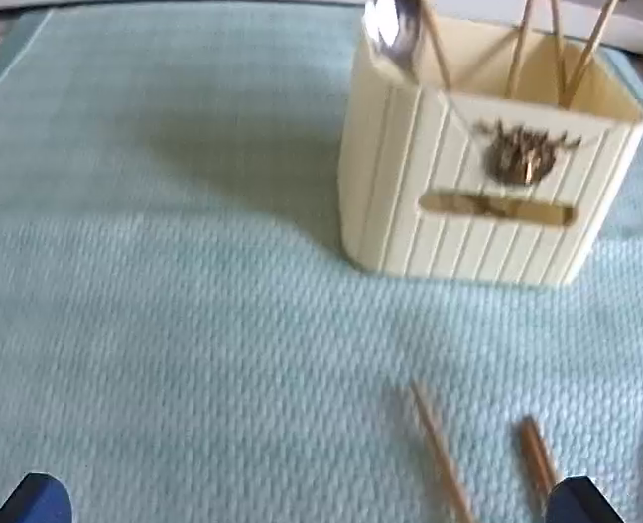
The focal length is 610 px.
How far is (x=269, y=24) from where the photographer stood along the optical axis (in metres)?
0.643

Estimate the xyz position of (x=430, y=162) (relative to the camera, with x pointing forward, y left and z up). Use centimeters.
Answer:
(31.1, -5.6, 5.2)

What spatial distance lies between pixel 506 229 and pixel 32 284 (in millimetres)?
278

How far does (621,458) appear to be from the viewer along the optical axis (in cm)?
28.6

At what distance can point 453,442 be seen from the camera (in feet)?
0.932

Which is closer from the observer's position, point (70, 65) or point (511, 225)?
point (511, 225)

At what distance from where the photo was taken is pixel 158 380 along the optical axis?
0.296 m

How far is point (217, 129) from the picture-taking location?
0.474m

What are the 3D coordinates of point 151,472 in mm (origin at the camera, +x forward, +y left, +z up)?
(257, 77, -95)

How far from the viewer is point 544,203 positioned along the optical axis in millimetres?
330

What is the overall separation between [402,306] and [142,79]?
0.337 meters

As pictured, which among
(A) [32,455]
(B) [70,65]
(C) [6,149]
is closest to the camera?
(A) [32,455]

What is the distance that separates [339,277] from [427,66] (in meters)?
0.150

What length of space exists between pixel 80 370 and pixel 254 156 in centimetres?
21.8

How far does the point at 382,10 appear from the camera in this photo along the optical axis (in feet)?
1.170

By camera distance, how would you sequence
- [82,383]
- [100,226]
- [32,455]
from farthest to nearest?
[100,226], [82,383], [32,455]

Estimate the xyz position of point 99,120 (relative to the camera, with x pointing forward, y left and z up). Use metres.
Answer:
(0.474, 0.181, 0.119)

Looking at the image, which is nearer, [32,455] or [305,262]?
[32,455]

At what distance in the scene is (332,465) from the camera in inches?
10.64

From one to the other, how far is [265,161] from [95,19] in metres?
0.354

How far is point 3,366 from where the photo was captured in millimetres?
288

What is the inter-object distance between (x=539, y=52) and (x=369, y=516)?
31.8 cm

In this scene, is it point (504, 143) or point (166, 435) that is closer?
point (166, 435)
